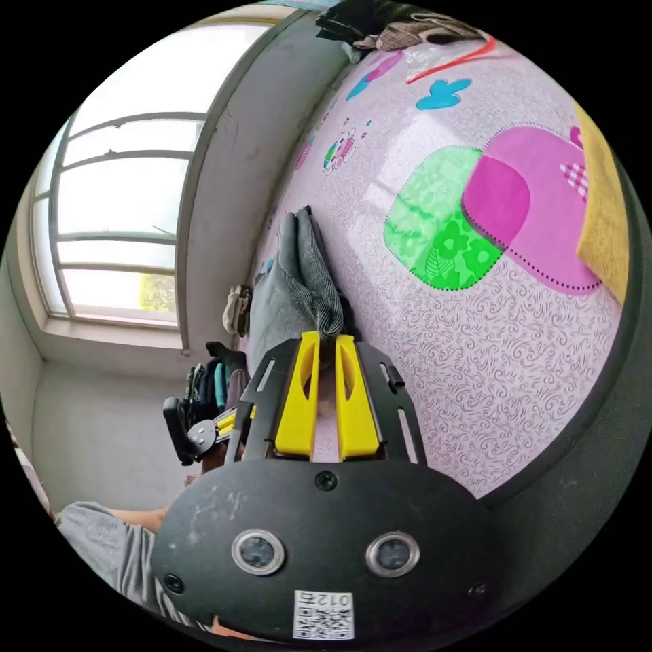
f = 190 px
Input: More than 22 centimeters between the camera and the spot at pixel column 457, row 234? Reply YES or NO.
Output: NO.
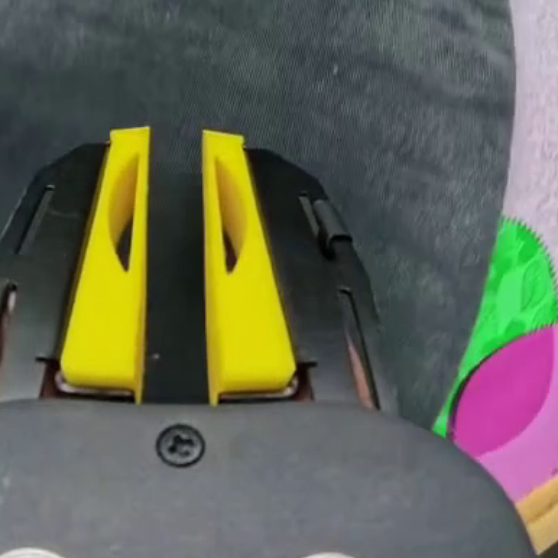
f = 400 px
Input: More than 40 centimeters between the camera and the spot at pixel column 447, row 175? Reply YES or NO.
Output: NO.
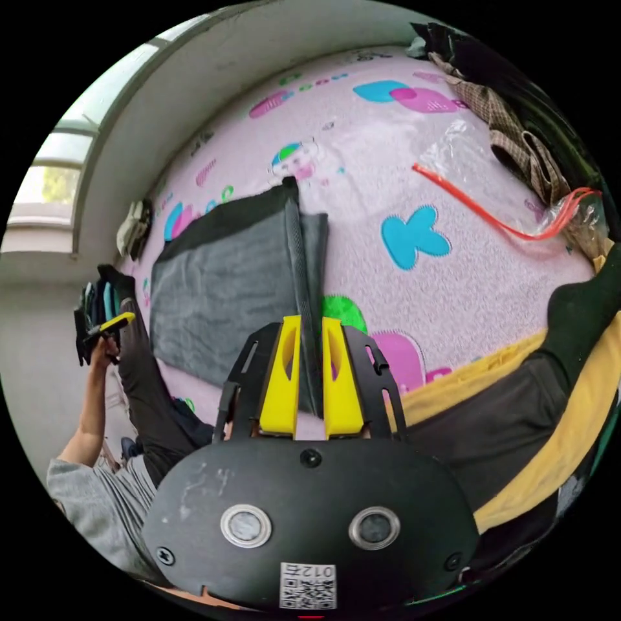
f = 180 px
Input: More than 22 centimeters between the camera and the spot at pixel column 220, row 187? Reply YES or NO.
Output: YES.
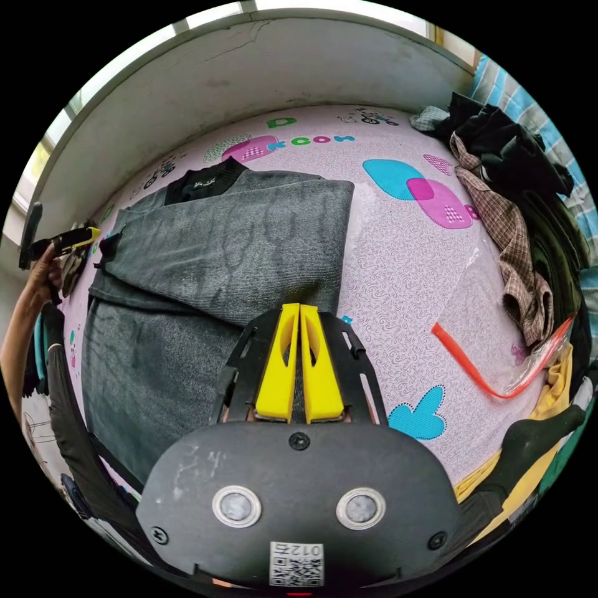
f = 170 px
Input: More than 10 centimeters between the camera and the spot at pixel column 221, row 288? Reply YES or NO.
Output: YES.
